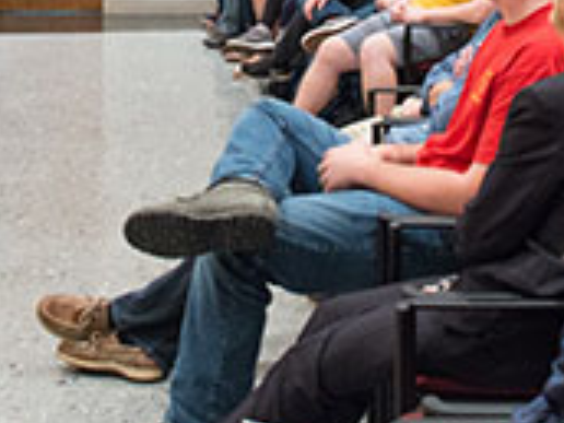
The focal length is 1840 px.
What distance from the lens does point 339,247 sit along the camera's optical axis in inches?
144

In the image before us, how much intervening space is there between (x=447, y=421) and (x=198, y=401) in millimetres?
1012

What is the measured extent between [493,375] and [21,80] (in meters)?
6.86

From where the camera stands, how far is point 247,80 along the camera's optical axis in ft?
31.1

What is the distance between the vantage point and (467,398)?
303 centimetres

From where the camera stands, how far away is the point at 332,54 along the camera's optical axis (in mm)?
6827

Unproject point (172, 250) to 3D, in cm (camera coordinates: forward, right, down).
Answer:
(351, -21, 7)

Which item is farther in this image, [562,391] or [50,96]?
[50,96]

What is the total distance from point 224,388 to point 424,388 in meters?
0.63

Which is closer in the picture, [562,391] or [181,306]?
[562,391]

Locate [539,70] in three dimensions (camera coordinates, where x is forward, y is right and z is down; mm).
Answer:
(3568, 504, -275)

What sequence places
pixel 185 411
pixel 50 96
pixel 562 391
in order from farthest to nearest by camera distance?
1. pixel 50 96
2. pixel 185 411
3. pixel 562 391

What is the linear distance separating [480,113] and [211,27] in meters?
7.82

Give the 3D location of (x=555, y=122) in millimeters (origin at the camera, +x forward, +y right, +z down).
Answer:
(2954, 443, -143)

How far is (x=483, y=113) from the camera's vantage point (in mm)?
3690

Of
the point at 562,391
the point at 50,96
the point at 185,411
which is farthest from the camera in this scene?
the point at 50,96

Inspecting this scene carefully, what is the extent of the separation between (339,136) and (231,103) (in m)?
4.40

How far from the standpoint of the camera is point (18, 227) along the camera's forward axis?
19.6 ft

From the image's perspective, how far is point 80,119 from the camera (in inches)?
322

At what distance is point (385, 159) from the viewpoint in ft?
13.2

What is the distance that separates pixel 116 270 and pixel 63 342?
3.16 feet

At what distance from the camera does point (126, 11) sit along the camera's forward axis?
1363 centimetres
